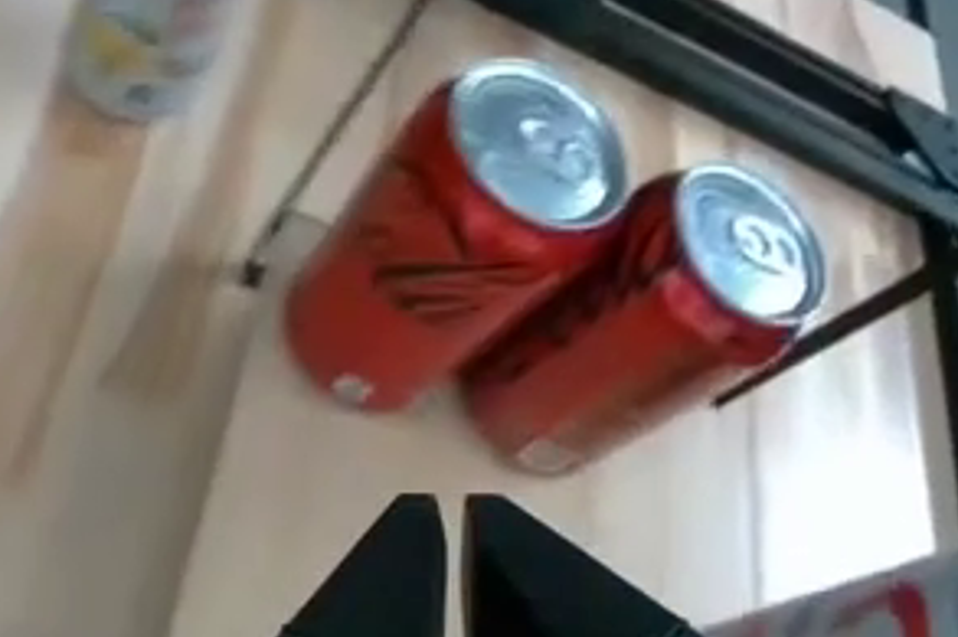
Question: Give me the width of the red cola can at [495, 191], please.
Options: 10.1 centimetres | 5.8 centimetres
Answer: 5.8 centimetres

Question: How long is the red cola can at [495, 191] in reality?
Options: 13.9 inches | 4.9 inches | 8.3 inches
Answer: 4.9 inches

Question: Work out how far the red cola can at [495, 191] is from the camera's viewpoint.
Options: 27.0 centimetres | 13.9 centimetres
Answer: 27.0 centimetres

